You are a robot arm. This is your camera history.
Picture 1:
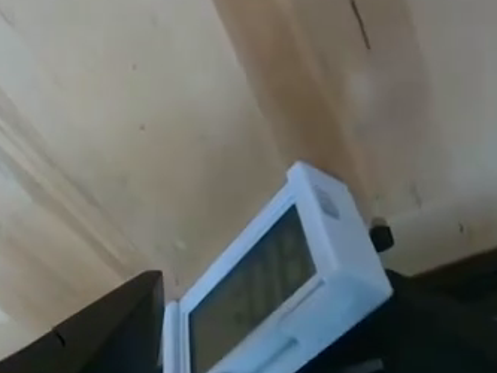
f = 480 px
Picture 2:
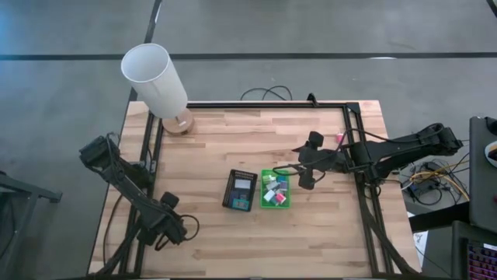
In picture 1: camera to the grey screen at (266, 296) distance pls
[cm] That's 10.9 centimeters.
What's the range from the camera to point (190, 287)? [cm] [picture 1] It's roughly 13.7 centimeters from the lens.
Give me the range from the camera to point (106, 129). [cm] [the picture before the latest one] Close to 10.2 centimeters.
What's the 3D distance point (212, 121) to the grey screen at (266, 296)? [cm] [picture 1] It comes to 4.1 centimeters.
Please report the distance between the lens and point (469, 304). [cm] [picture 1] The camera is 14.0 centimeters from point (469, 304).
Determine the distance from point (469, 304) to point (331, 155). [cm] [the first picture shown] I get 6.4 centimeters.
